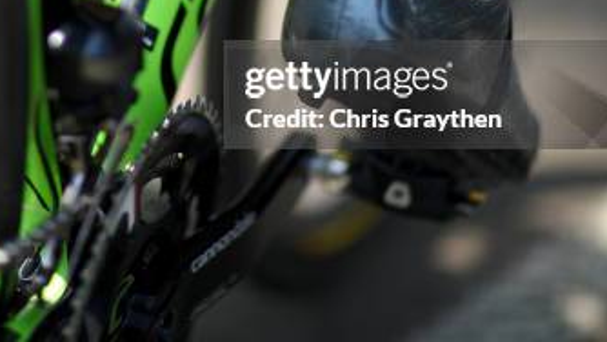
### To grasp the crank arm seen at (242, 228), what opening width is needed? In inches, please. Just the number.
1.0

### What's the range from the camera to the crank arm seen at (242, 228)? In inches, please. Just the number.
38.4

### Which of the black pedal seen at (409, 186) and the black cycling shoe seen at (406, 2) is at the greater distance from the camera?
black pedal

